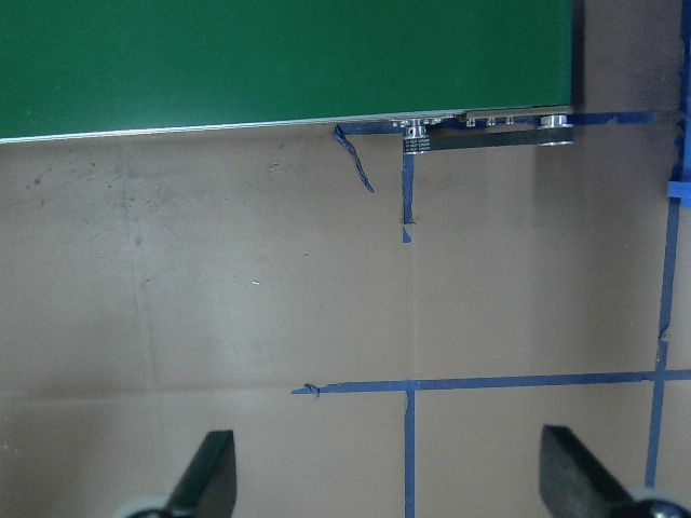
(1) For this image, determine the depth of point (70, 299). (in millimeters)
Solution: roughly 465 mm
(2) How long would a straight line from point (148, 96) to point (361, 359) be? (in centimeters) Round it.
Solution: roughly 29 cm
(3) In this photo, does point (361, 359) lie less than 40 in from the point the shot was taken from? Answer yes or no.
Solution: yes
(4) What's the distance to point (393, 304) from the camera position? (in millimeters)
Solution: roughly 466 mm
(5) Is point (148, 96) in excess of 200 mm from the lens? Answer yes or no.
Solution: yes
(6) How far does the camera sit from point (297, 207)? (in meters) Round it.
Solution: roughly 0.45 m
